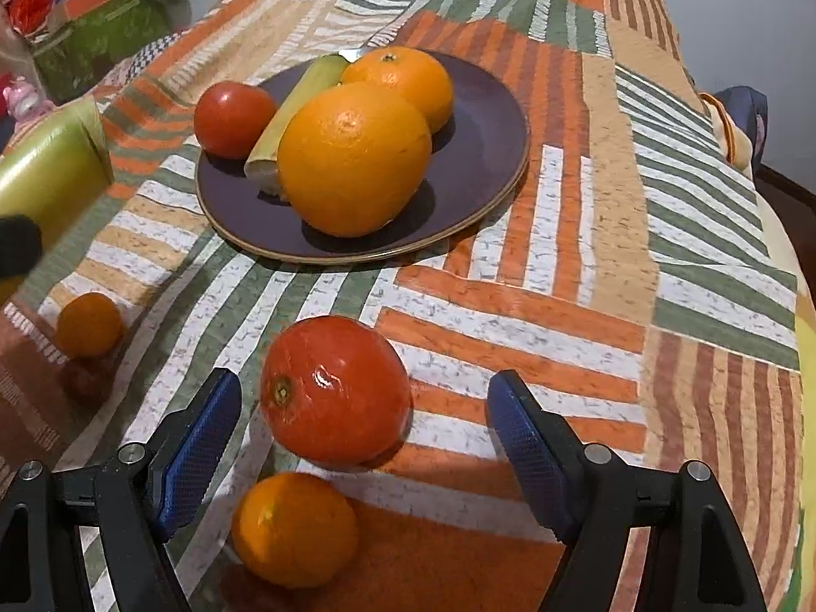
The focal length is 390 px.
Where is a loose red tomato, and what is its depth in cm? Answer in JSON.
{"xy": [337, 389], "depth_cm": 10.0}
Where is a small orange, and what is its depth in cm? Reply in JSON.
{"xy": [293, 530], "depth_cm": 8.7}
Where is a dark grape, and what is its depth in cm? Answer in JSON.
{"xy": [84, 380], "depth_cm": 13.4}
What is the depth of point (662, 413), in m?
0.114
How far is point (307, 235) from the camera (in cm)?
18.1
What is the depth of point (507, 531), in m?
0.097
